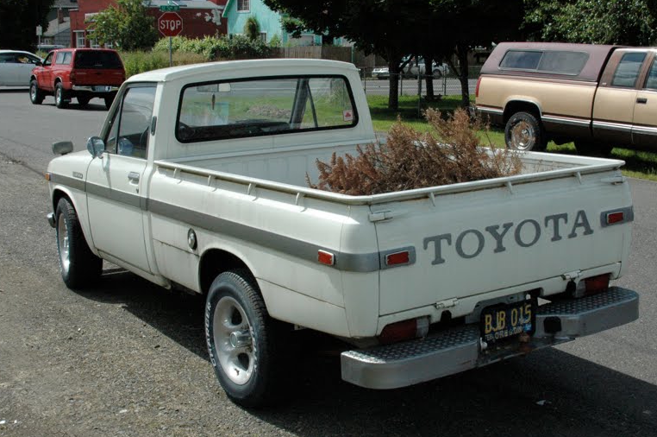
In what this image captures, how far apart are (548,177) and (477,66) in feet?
171

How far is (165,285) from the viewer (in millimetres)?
5507

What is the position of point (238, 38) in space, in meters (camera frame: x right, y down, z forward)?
(-5.04, -10.05, 46.55)

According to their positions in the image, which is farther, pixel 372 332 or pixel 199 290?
pixel 199 290

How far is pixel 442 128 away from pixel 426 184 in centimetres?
46

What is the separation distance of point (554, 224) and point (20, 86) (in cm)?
3614

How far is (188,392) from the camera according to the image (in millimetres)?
4848

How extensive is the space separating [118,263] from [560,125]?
984 cm

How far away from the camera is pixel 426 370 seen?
151 inches

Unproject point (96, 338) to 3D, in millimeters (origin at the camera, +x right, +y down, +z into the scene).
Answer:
(-1621, 833, 5805)

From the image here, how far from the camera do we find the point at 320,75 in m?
6.18

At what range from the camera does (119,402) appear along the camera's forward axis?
15.4ft

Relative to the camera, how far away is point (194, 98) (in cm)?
565

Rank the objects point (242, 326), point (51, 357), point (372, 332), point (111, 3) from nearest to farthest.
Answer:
point (372, 332), point (242, 326), point (51, 357), point (111, 3)

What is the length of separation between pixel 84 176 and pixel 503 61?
10433 mm

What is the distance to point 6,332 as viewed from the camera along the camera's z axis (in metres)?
5.93

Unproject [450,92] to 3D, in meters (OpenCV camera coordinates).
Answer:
(5.22, -5.37, 35.56)

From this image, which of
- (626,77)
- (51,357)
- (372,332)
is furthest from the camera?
(626,77)

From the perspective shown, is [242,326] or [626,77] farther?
[626,77]

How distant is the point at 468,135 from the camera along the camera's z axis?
4.84m

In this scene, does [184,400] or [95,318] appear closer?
[184,400]

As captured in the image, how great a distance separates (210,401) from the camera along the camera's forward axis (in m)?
4.73

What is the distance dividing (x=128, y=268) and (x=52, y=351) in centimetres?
76
